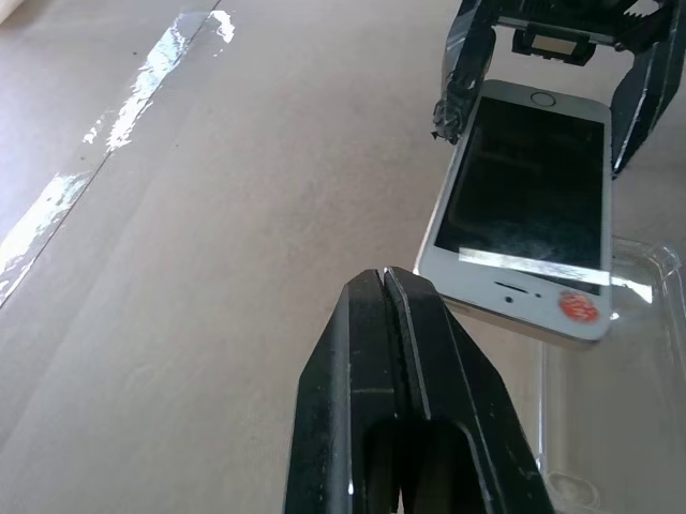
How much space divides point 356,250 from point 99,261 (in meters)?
0.123

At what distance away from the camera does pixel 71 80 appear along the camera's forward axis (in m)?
0.299

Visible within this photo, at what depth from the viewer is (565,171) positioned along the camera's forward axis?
154mm

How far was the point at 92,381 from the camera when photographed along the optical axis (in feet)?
0.541

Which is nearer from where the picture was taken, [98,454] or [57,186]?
[98,454]

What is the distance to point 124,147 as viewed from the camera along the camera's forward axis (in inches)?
9.93

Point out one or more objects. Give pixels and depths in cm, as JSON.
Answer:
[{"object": "phone", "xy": [526, 210], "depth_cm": 14.6}]

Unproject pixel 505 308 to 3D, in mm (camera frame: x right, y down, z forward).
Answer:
(48, 15, 124)

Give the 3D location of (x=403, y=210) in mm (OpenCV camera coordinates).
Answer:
(31, -25, 217)

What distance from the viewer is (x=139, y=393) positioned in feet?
0.532

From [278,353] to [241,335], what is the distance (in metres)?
0.018

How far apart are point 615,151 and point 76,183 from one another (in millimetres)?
264

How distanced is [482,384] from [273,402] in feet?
0.381

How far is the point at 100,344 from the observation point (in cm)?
17.5

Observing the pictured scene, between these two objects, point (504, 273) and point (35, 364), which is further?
point (35, 364)

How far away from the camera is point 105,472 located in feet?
0.477

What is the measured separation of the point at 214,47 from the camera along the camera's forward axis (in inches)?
12.70

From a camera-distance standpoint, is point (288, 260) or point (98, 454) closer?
point (98, 454)
